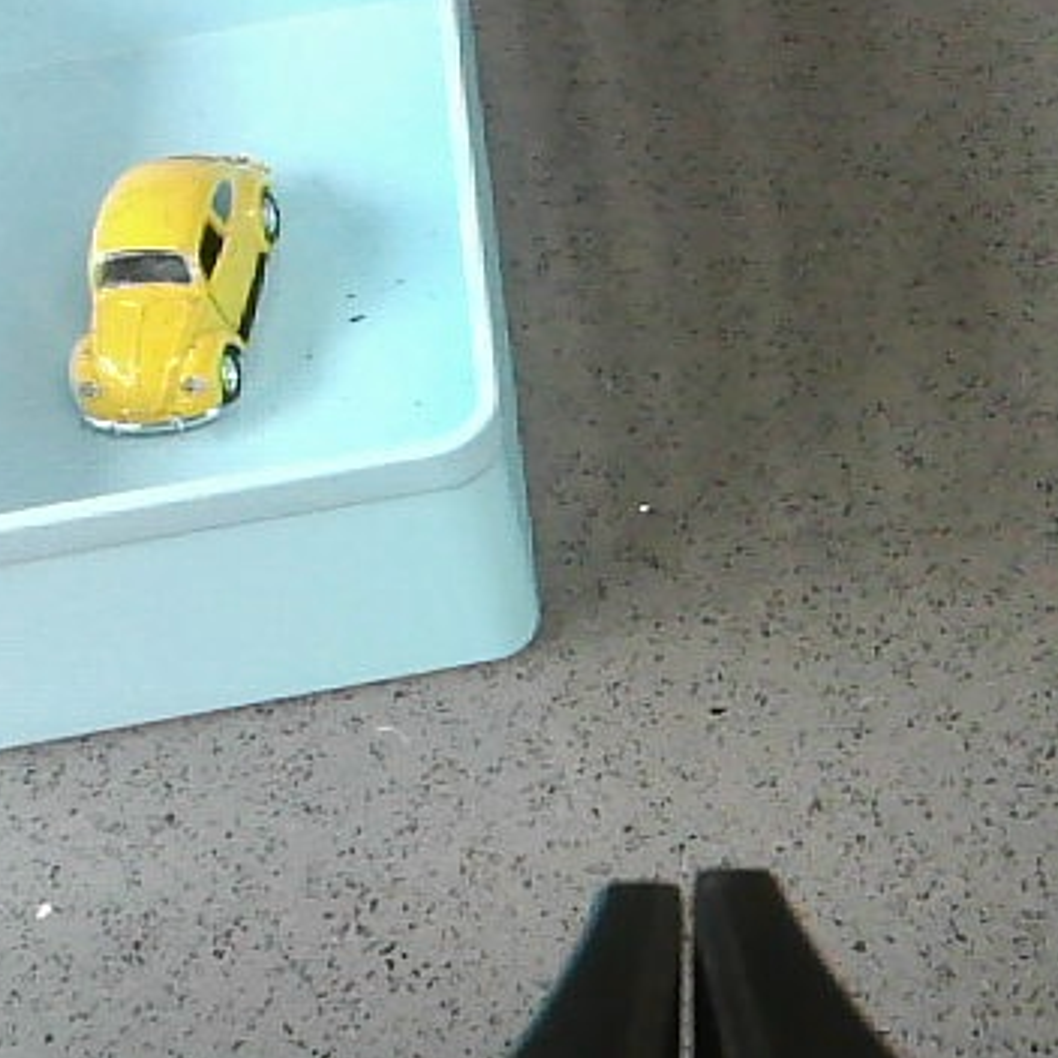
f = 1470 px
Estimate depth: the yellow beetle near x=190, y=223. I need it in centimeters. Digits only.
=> 44.9
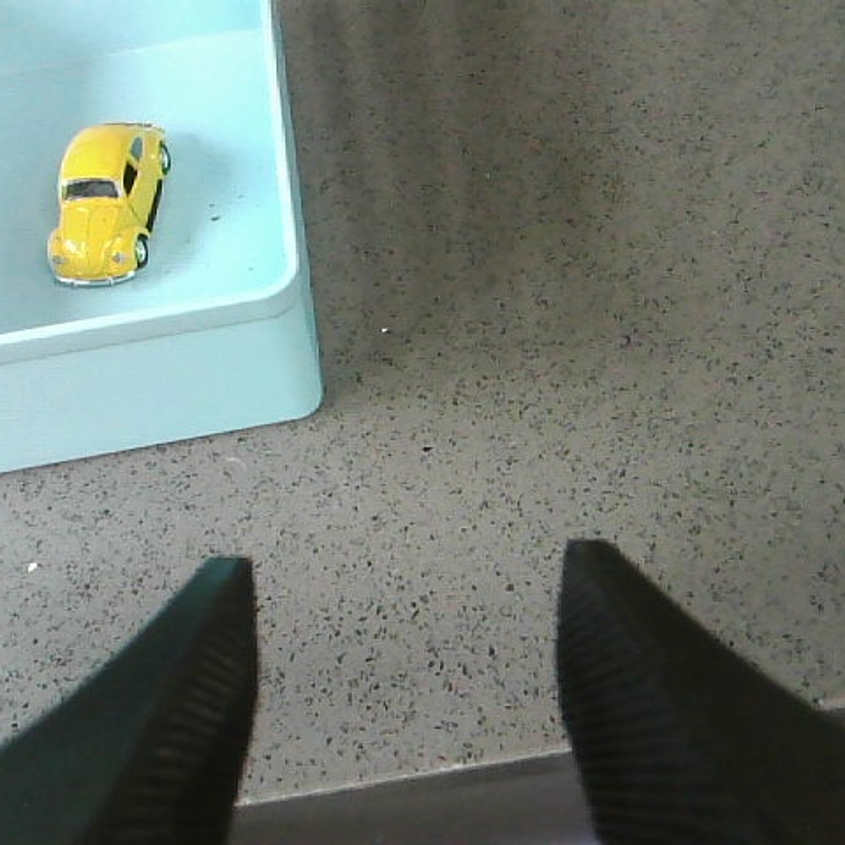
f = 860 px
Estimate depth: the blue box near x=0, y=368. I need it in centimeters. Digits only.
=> 32.6
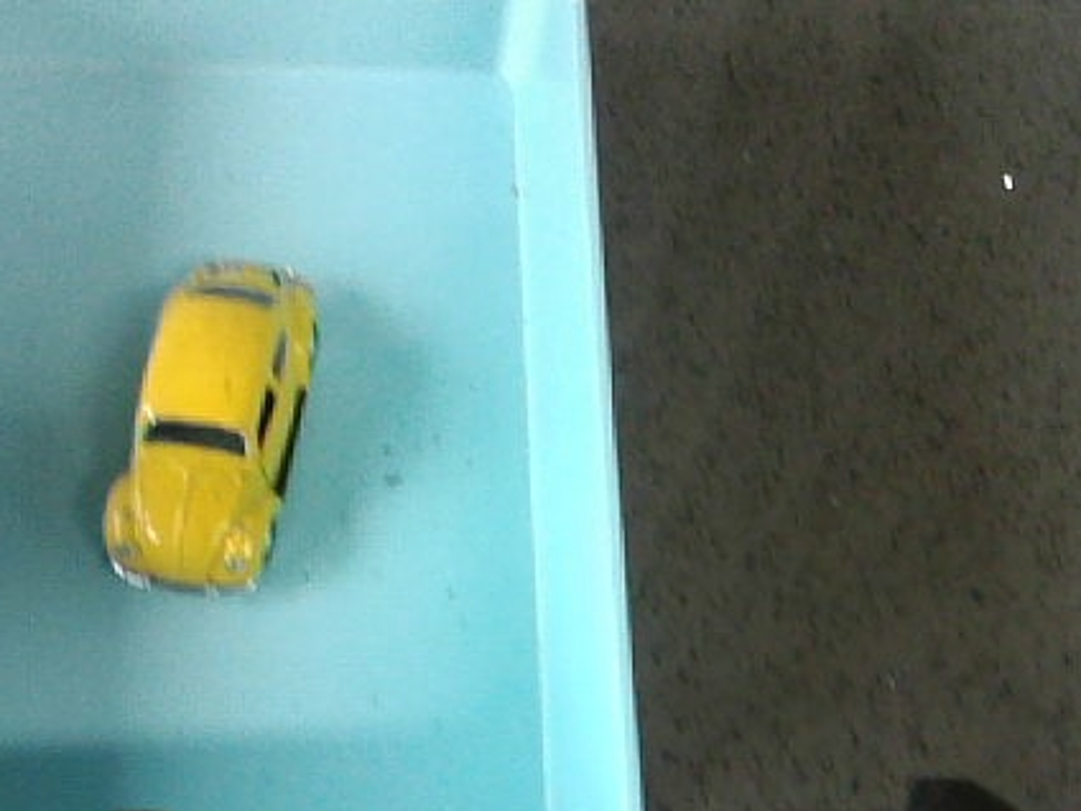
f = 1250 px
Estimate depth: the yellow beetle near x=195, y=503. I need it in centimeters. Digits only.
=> 36.0
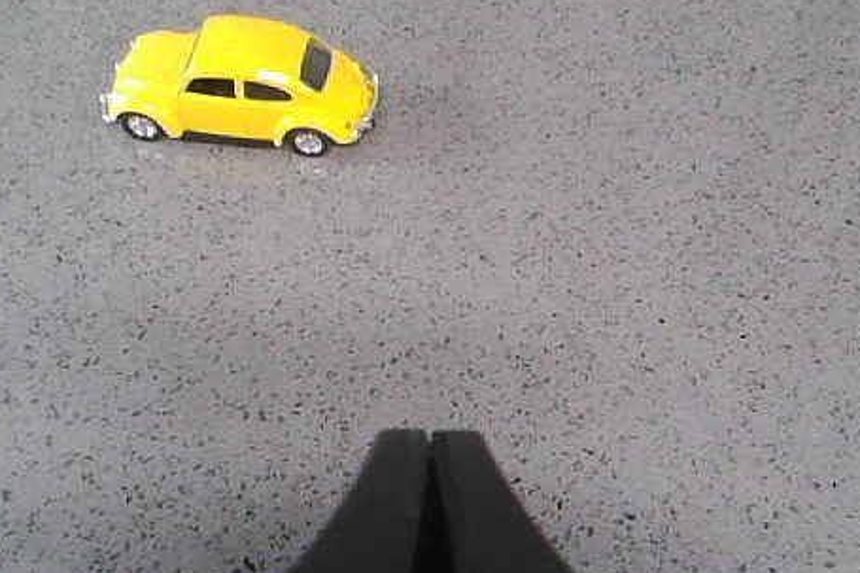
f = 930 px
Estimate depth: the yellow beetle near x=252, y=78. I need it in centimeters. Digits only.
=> 35.9
